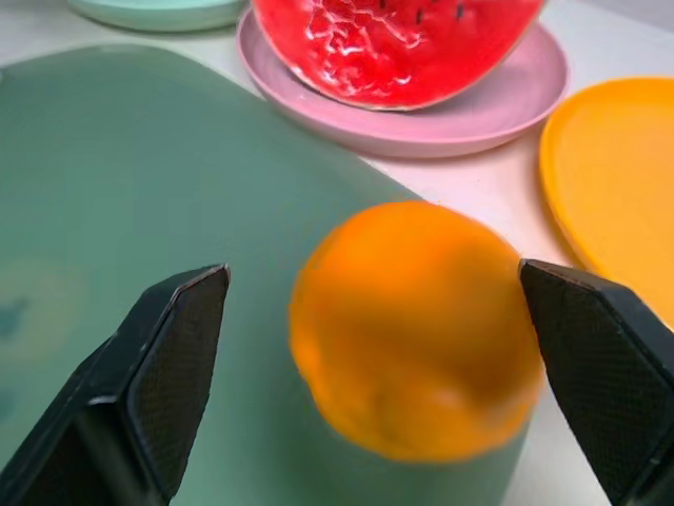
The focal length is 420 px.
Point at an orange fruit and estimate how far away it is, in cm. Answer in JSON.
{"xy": [415, 343], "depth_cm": 9.1}
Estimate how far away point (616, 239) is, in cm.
18.8
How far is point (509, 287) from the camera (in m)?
0.10
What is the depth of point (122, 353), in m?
0.06
